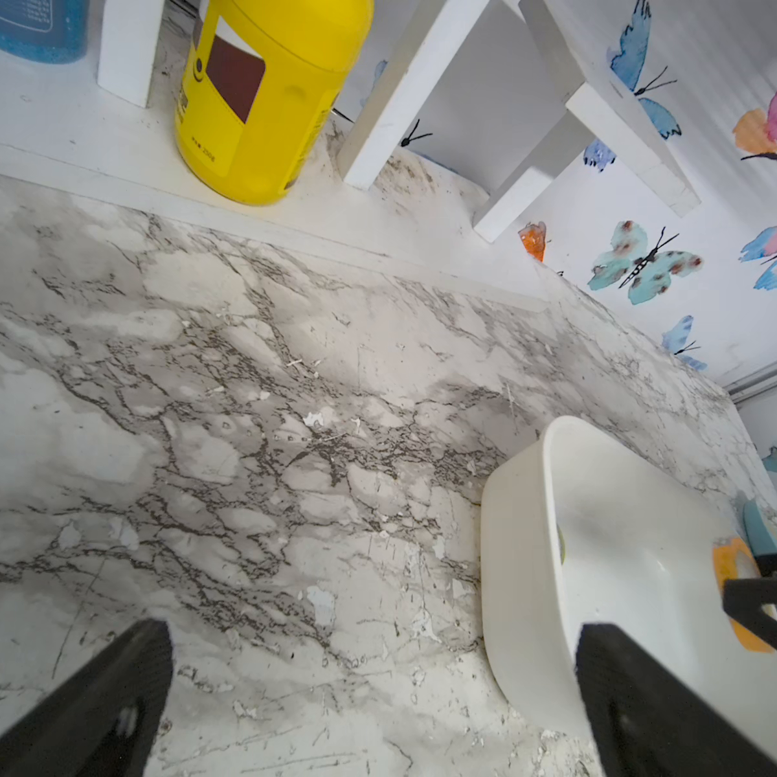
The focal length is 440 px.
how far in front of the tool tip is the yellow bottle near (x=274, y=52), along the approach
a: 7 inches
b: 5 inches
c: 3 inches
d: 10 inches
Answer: a
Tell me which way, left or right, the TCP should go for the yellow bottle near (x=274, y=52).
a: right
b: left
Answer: b
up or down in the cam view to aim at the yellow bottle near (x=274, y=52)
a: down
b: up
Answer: b
